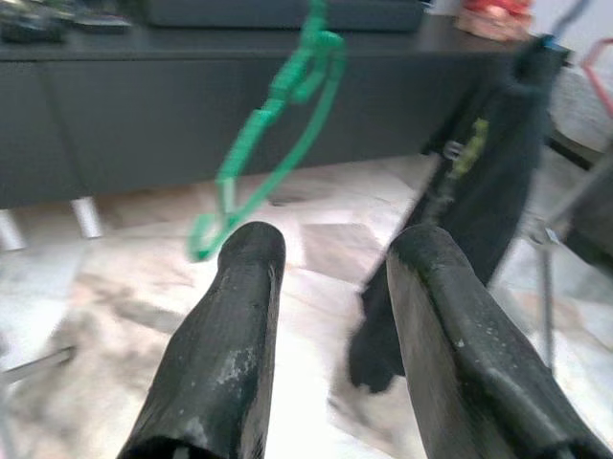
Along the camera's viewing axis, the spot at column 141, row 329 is 91 cm out.
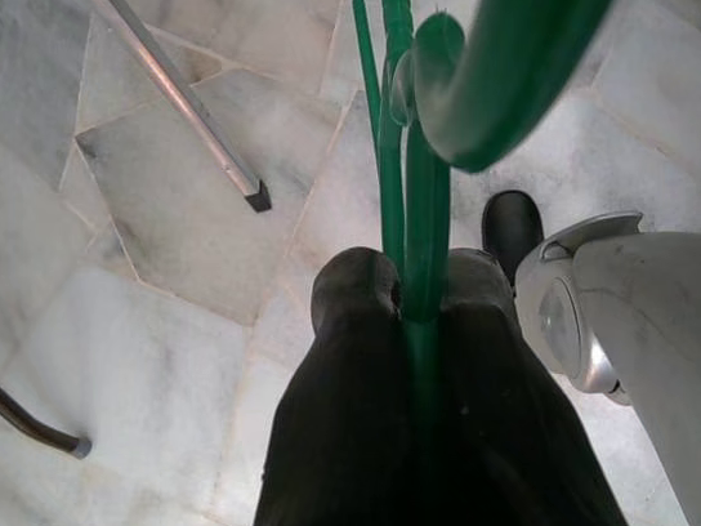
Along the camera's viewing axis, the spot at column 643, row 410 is 19 cm out.
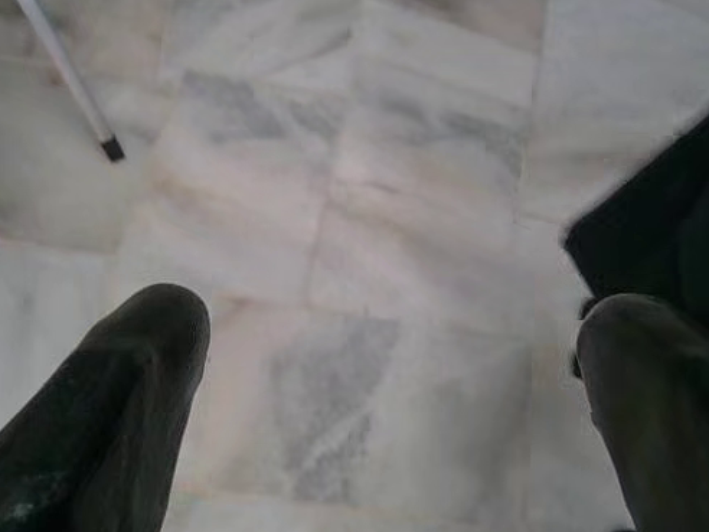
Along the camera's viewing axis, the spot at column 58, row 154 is 85 cm out.
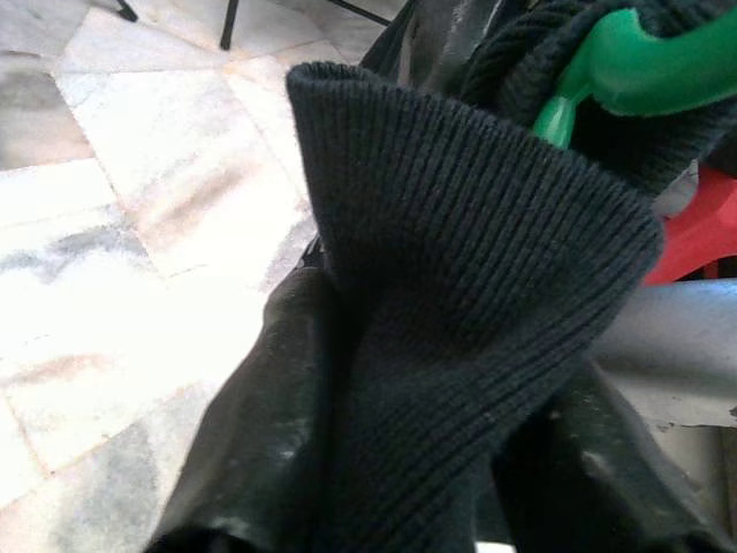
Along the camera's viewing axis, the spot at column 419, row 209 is 6 cm out.
